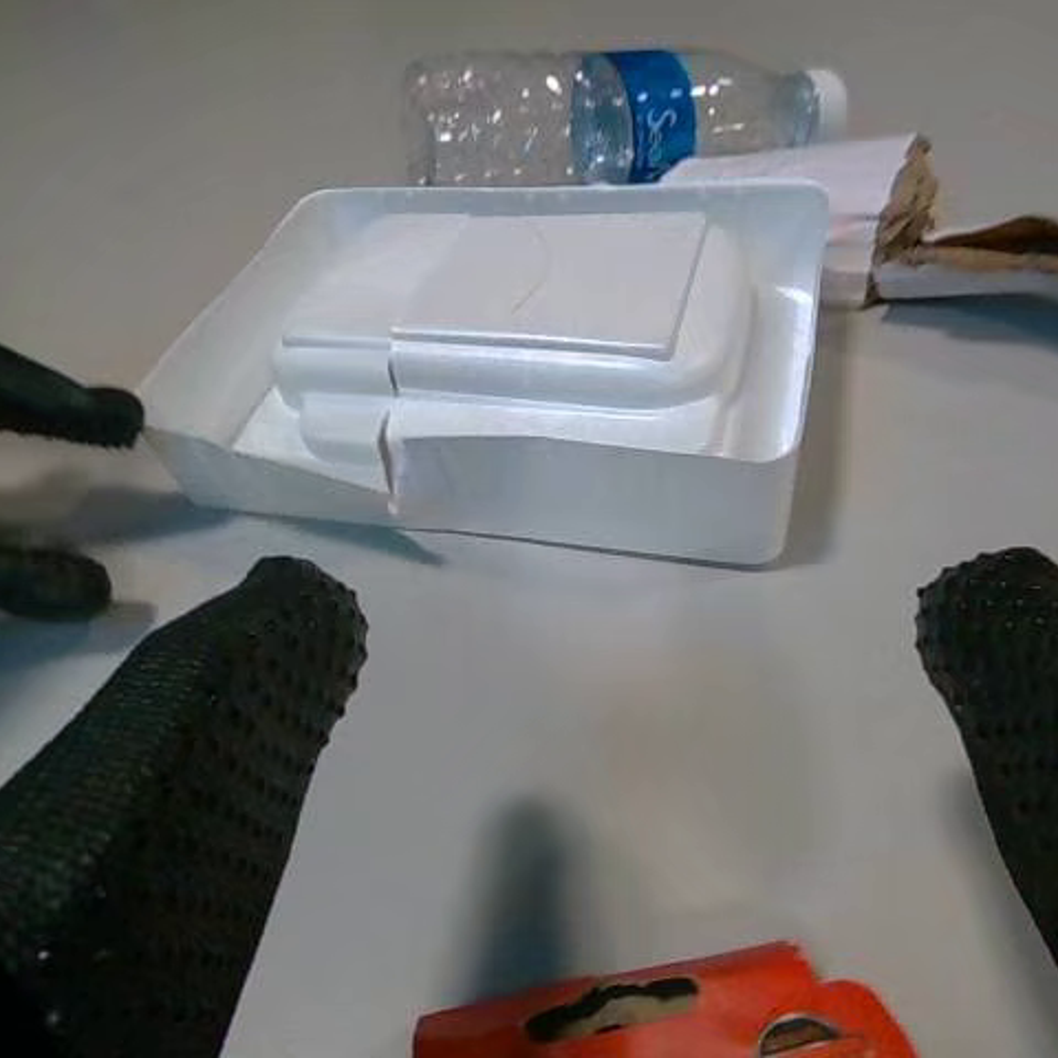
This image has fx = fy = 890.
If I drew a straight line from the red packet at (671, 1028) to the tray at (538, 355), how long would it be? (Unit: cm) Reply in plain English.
The vector from the red packet at (671, 1028) to the tray at (538, 355) has a length of 12.6 cm.
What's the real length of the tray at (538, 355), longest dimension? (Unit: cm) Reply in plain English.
The length of the tray at (538, 355) is about 14.7 cm.
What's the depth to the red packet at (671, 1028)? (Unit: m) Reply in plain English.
The red packet at (671, 1028) appears at a camera distance of 0.109 m.
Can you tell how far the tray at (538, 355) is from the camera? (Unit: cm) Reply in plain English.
Looking through the camera, the tray at (538, 355) is about 18.7 cm away.
